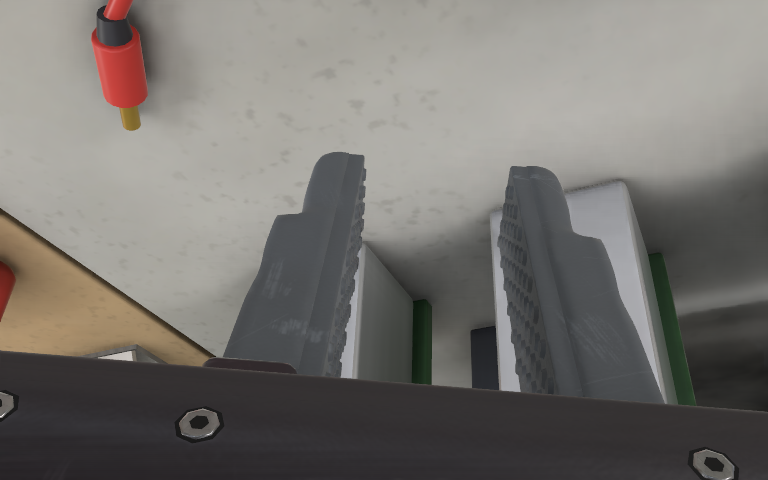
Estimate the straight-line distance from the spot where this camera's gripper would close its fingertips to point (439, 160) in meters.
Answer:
0.108

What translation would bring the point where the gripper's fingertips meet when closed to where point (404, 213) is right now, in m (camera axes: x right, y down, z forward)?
(-0.003, -0.002, 0.134)

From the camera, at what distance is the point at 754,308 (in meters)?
0.349

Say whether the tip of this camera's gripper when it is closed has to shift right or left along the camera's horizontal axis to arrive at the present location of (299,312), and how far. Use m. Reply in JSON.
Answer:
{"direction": "left", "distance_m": 0.024}

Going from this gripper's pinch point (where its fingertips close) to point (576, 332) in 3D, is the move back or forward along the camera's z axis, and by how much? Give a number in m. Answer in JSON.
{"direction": "back", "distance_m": 0.057}

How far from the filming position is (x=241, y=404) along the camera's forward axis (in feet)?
0.242

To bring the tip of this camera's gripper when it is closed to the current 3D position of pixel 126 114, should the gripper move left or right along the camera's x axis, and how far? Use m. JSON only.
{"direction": "left", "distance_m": 0.098}

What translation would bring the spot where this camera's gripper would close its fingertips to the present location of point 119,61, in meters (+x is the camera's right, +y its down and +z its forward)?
(-0.091, -0.045, 0.055)

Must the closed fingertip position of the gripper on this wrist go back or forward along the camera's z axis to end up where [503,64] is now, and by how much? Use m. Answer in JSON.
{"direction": "forward", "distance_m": 0.067}

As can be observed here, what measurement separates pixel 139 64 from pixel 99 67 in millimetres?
12

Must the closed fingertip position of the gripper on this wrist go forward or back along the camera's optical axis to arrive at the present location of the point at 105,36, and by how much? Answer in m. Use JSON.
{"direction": "forward", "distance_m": 0.049}

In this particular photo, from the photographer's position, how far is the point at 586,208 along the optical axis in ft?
0.891

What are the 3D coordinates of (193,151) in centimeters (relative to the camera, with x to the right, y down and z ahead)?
(-7.2, -3.3, 27.1)

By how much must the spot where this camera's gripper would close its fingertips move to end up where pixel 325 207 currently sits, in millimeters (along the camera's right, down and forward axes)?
(-22, 3, -28)

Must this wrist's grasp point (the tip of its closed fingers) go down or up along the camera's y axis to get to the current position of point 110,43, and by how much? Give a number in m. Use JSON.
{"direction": "up", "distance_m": 0.049}

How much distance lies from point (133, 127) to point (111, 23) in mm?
45

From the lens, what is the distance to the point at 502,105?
24.5 cm

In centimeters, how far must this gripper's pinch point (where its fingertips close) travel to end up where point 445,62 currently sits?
8.3

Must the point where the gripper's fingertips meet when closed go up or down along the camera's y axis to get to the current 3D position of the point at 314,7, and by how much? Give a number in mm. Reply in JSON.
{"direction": "up", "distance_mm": 60}

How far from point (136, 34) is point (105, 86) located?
21 mm
